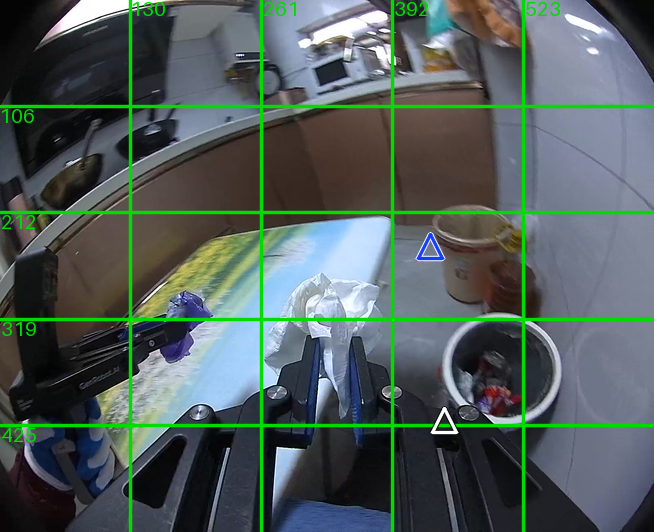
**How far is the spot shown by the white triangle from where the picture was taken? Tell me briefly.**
Its depth is about 0.065 meters.

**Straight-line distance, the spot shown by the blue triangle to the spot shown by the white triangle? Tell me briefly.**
The distance is about 1.219 meters.

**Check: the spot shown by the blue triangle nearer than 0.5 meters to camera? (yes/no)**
no

